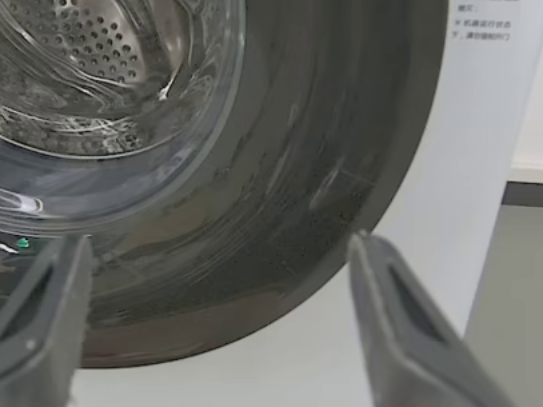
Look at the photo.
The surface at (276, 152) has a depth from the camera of 0.37m.
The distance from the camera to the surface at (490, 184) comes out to 0.40m.
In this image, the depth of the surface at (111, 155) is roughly 0.45m.
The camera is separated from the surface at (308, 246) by 0.38m.
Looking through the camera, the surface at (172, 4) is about 0.40m away.
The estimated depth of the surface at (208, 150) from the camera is 0.39m.
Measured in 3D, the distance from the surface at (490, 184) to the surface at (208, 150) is 0.17m.
